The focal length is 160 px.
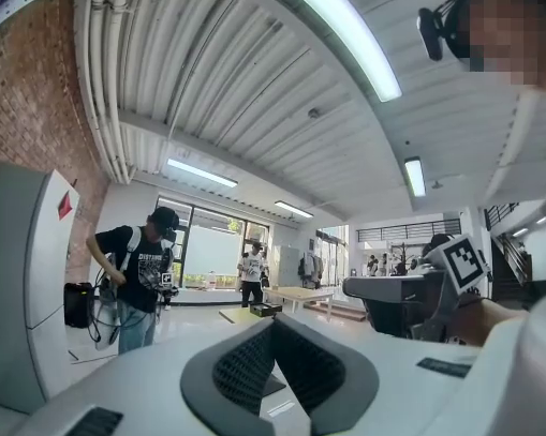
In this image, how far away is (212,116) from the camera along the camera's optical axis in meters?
1.764

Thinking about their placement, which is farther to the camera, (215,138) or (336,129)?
(215,138)

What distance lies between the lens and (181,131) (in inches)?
76.84

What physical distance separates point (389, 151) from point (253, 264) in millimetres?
2761

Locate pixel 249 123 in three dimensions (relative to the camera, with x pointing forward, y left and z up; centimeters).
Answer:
(187.5, 28.4, 116.4)

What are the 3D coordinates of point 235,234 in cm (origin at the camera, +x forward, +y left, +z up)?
(453.5, 107.1, -44.9)

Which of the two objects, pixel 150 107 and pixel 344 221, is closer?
pixel 150 107

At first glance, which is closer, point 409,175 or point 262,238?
point 409,175

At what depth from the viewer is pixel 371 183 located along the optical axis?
2742 millimetres

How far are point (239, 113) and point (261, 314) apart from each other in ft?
6.903

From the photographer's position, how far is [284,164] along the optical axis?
2.620 metres

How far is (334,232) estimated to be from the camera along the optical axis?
538.0 centimetres

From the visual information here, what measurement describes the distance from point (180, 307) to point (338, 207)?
4.428 meters

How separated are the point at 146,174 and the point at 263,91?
3053 mm

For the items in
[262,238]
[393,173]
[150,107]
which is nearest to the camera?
[150,107]

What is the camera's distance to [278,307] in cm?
132.4

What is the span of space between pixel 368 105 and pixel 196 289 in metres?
4.408

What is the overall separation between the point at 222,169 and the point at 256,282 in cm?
222.3

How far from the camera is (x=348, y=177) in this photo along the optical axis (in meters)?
2.711

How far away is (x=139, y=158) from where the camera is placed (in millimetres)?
2475

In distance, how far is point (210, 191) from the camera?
12.680 feet

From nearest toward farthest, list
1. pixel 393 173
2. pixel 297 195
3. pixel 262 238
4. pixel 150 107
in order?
pixel 150 107, pixel 393 173, pixel 297 195, pixel 262 238

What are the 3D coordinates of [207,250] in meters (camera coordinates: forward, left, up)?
(3.928, 1.682, -0.802)
